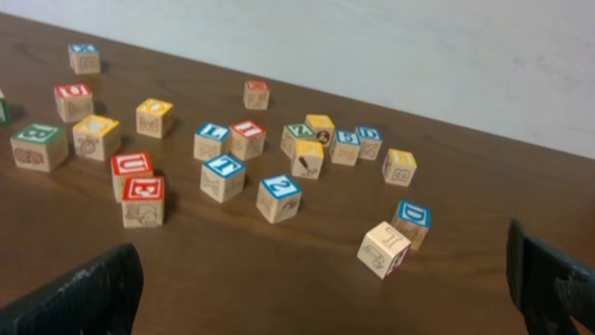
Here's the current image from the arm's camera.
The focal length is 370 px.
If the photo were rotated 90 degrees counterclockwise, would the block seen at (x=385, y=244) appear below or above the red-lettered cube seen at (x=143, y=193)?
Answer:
above
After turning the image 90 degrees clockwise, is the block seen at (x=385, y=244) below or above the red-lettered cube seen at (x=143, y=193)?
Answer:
below
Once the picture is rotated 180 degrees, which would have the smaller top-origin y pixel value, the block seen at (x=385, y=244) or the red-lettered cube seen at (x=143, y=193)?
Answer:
the block
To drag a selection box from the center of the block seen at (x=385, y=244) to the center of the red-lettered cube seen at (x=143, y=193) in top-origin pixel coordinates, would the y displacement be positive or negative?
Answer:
negative
